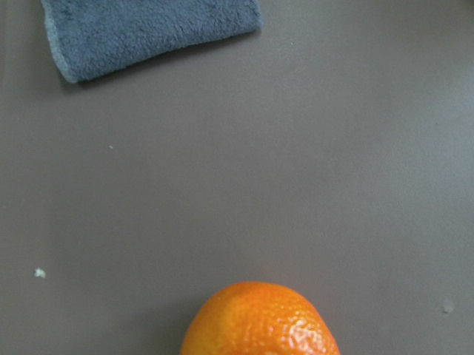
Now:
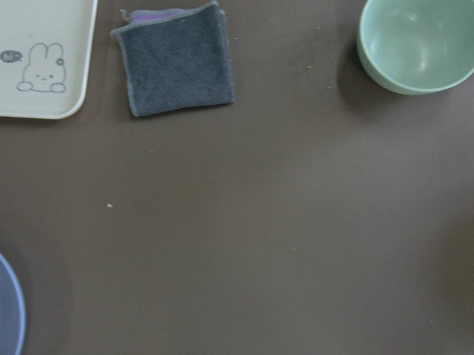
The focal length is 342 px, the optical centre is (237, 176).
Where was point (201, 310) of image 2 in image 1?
out of view
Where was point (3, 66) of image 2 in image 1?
out of view
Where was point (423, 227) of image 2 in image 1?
out of view
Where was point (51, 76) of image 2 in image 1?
out of view
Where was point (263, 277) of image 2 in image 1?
out of view
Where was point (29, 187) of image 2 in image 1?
out of view
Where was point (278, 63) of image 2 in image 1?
out of view
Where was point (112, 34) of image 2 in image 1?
out of view
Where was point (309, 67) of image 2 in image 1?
out of view
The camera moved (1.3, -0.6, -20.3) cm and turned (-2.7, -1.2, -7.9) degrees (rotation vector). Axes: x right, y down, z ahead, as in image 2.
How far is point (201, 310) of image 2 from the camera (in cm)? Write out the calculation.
Same point in image 1: out of view, so can't triangulate
Depth ≈ 38.1 cm
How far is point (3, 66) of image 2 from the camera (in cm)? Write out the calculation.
Same point in image 1: out of view, so can't triangulate
Depth ≈ 42.0 cm
